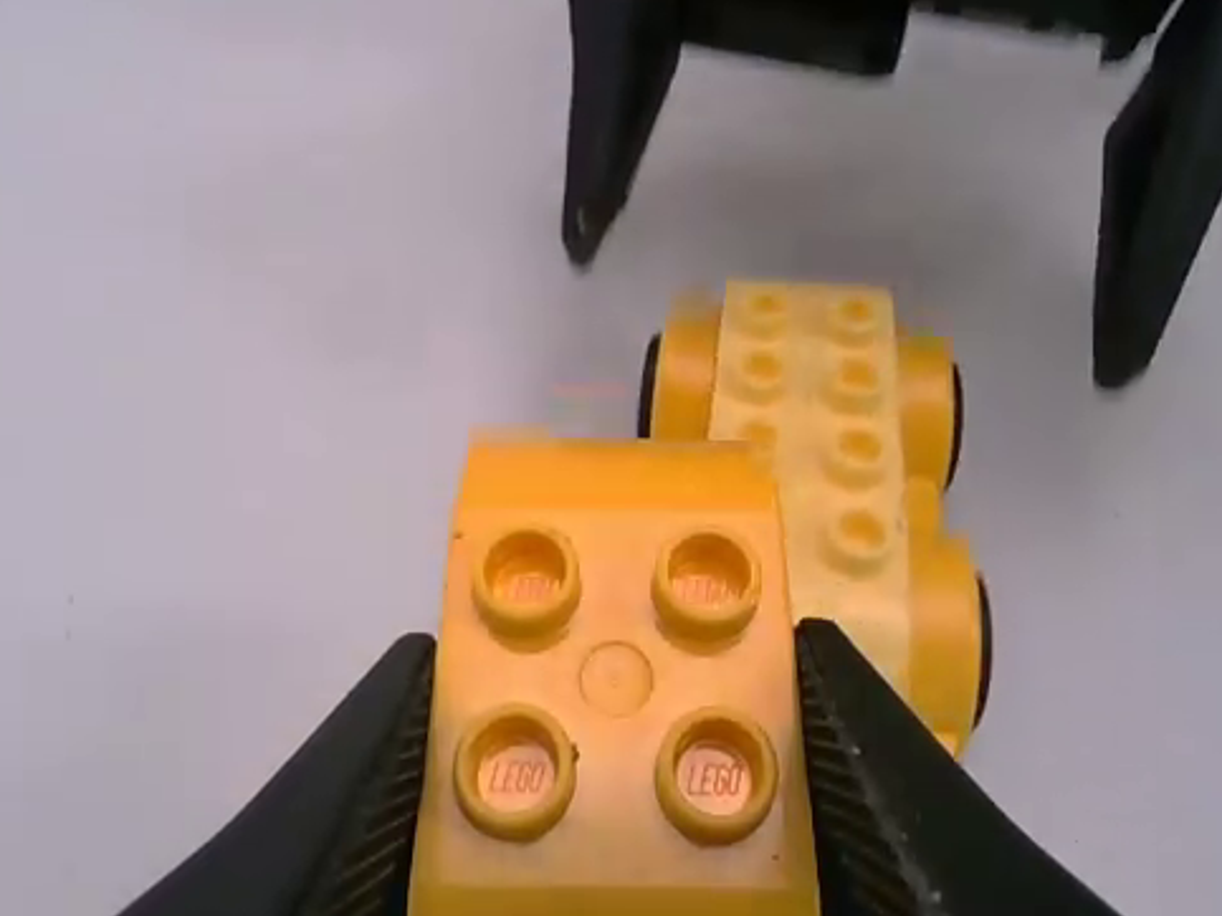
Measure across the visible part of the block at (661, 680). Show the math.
Real size ≈ 3.0 cm
Edges: (436, 680), (795, 680)
Size in the image = 795 - 436 = 359 px
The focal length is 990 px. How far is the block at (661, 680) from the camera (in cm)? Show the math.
Distance from the camera = focal length × real size / size in the image = 990 × 3.0 / 359 = 8.3 cm
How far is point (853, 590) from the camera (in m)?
0.144
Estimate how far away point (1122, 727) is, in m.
0.167
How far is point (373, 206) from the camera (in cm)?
27.8
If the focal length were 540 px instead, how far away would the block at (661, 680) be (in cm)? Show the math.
Distance from the camera = focal length × real size / size in the image = 540 × 3.0 / 359 = 4.5 cm
